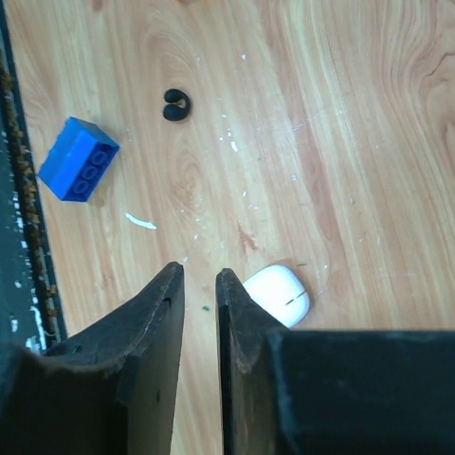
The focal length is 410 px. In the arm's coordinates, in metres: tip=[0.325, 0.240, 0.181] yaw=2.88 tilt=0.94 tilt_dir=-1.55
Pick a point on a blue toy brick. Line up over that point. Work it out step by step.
Blue toy brick: at (83, 151)
Where the gripper would land: (289, 250)
Error right in the picture ≈ -0.169 m
Error up in the picture ≈ 0.083 m
Picture right, in the arm's axes = (cos(yaw), sin(yaw)) = (cos(2.88), sin(2.88)) = (-0.966, 0.259)
Picture up, in the arm's axes = (-sin(yaw), cos(yaw)) = (-0.259, -0.966)
Move = error right × picture right + error up × picture up = -0.169 × (-0.966, 0.259) + 0.083 × (-0.259, -0.966) = (0.142, -0.124) m
Target = tip + move = (0.325, 0.240) + (0.142, -0.124) = (0.467, 0.116) m
Distance to move = √(0.142² + (-0.124)²) = 0.189 m
Lined up before the move (within 0.02 m)? 0.189 ≥ 0.02, so no
